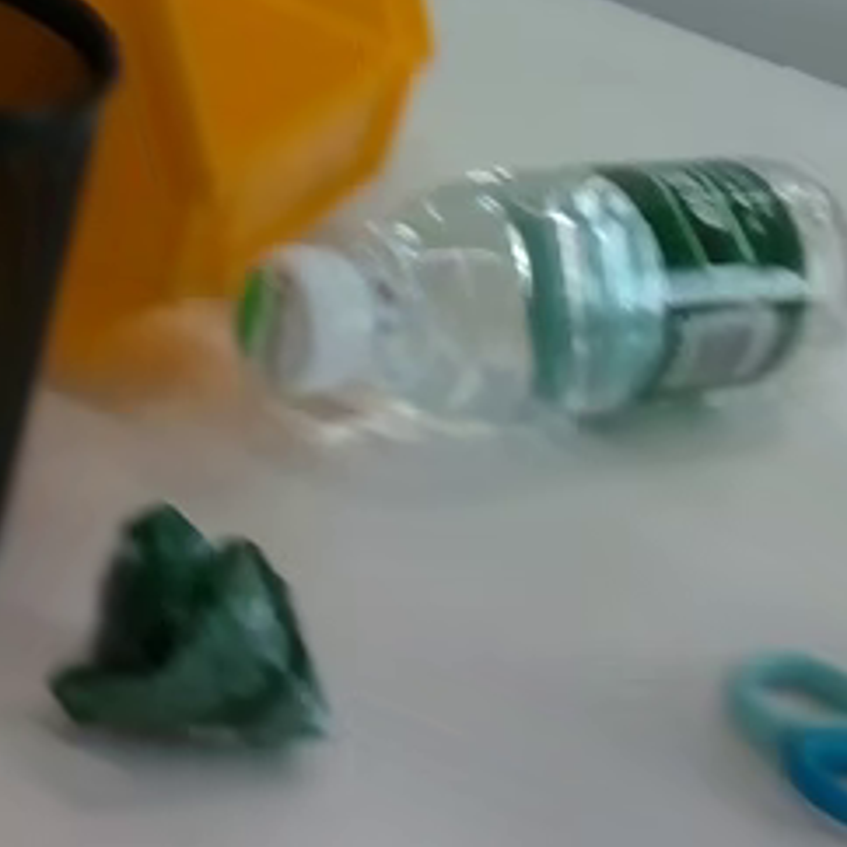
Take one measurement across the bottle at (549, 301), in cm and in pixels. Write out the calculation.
Actual span ≈ 5.9 cm
Edge pixels: (540, 173), (559, 420)
Apparent span = √((559 − 540)² + (420 − 173)²) = 248 px
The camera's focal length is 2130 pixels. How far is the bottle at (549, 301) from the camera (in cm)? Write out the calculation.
Depth = focal length × actual span / apparent span = 2130 × 5.9 / 248 = 50.7 cm
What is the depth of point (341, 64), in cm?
55.7
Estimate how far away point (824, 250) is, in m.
0.545
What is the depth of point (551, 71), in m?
0.766
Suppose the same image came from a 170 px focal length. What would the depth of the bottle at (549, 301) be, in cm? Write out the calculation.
Depth = focal length × actual span / apparent span = 170 × 5.9 / 248 = 4.0 cm
